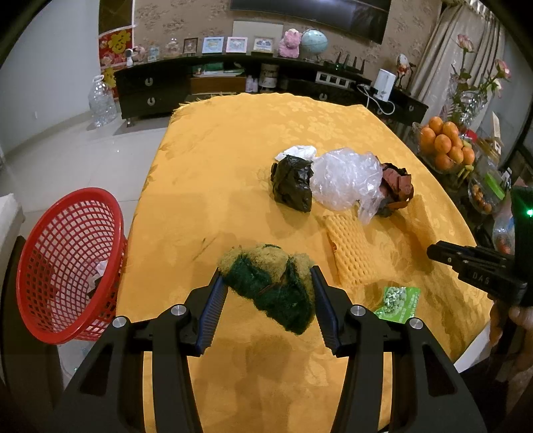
[request] Looking at the picture, what's the actual width of the black plastic bag at column 291, row 175? Round it. Tell me briefly.
[reply] 4 centimetres or so.
